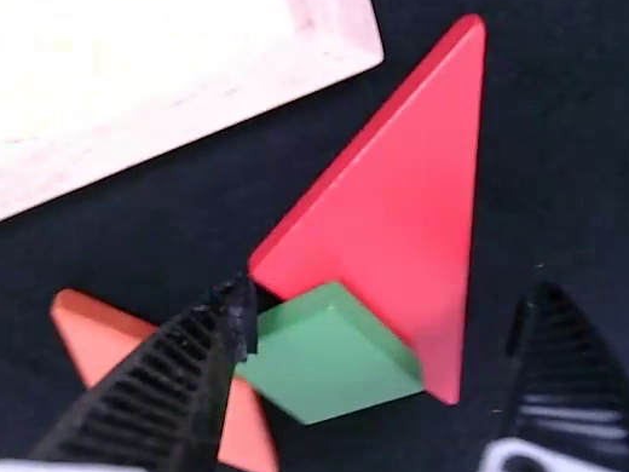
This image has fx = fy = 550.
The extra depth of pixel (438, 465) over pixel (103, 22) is 7.9 centimetres.
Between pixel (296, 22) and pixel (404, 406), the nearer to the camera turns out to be pixel (296, 22).
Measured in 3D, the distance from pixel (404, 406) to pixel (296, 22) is 11.2 centimetres.
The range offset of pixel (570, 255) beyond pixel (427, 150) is 2.9 centimetres.
